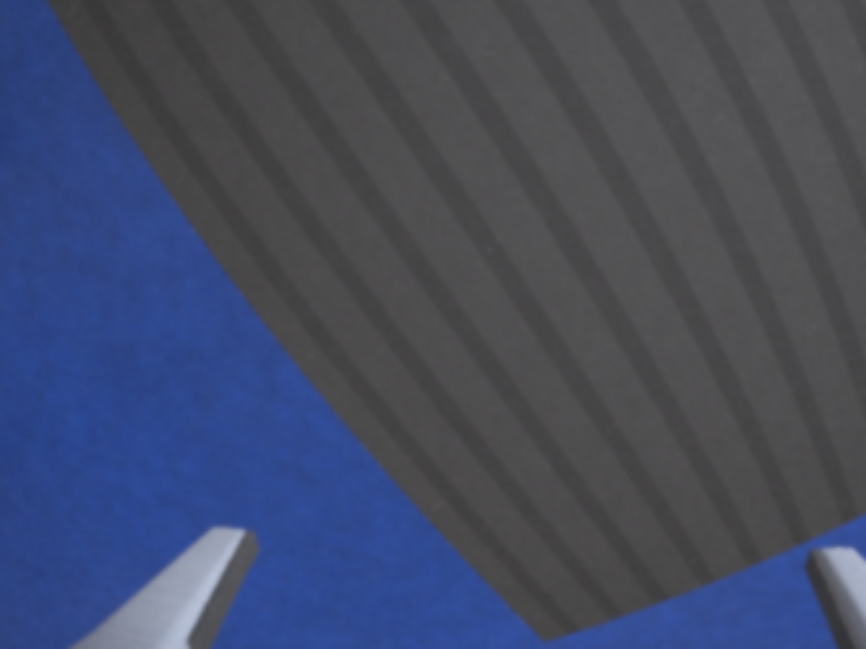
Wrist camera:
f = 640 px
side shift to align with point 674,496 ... right by 10.2 centimeters
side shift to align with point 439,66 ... left by 5.9 centimeters
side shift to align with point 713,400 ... right by 11.9 centimeters
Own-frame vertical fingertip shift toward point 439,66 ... up
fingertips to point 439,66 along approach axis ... 29.7 centimeters
